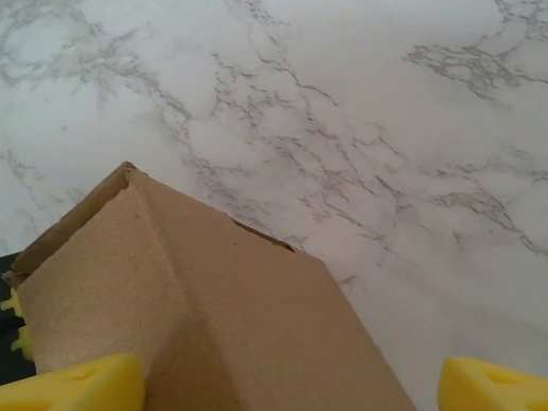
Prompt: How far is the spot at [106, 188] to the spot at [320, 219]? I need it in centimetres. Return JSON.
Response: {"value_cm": 15.7}

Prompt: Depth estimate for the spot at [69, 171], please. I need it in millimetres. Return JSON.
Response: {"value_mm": 391}

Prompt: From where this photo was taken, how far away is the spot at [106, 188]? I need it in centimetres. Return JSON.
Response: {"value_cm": 11.8}

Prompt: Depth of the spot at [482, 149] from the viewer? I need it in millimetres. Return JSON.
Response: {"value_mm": 217}

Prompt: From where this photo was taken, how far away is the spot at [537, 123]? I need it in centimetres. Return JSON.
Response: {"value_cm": 20.7}

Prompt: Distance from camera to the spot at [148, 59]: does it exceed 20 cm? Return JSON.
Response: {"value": true}

